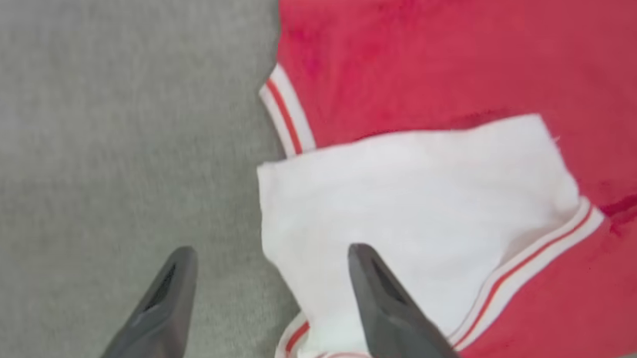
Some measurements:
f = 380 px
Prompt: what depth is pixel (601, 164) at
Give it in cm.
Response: about 21cm

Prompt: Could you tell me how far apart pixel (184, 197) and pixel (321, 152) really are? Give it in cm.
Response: about 7cm

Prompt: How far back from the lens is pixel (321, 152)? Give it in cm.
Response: about 19cm

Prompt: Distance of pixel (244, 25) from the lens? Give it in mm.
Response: about 196mm

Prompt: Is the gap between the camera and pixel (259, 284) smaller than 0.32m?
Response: yes

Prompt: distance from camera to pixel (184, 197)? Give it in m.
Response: about 0.18m

